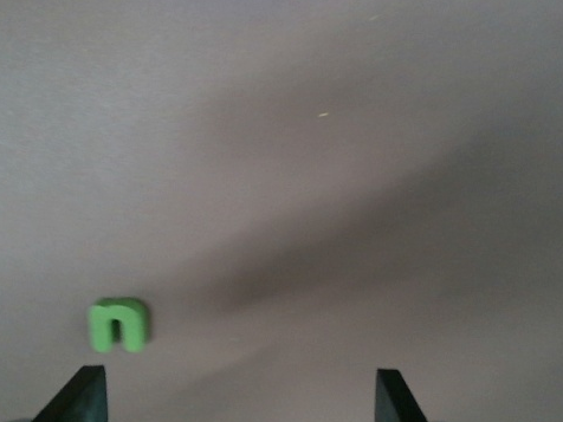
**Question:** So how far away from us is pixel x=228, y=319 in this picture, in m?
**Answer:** 0.219 m

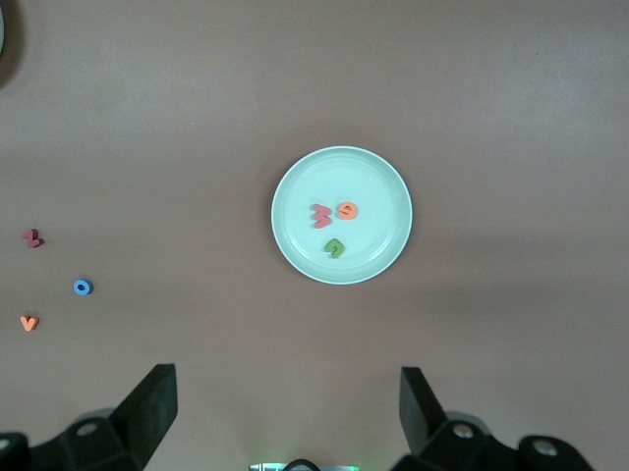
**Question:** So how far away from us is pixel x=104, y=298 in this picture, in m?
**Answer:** 0.601 m

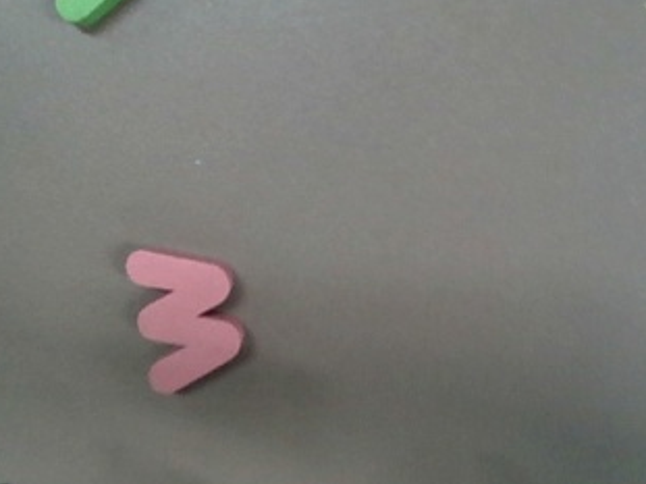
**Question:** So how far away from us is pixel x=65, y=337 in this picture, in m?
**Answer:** 0.205 m

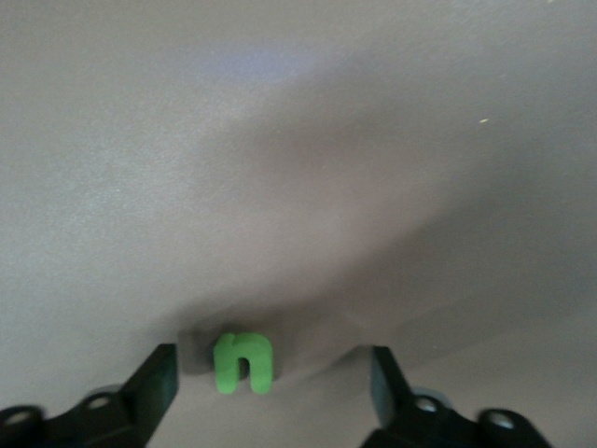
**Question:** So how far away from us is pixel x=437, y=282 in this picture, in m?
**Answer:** 0.147 m

